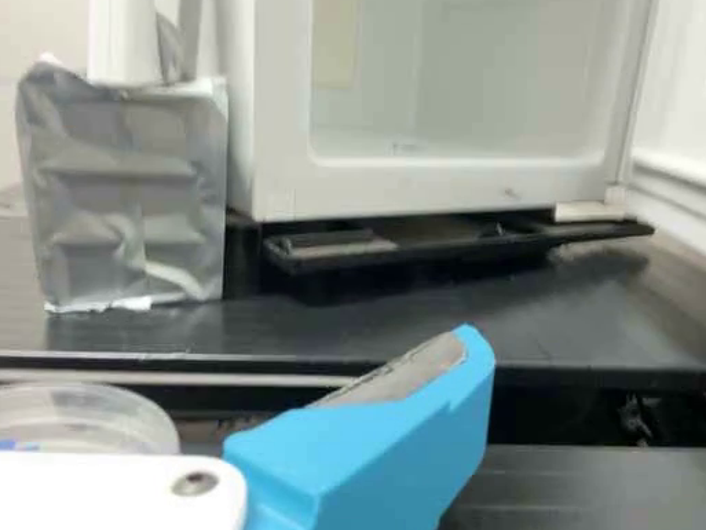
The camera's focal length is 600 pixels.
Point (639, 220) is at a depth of 0.492 m.
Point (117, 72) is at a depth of 0.294 m.
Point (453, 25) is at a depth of 0.637 m.
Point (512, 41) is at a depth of 0.568 m.
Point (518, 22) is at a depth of 0.560 m.
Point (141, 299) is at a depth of 0.332 m.
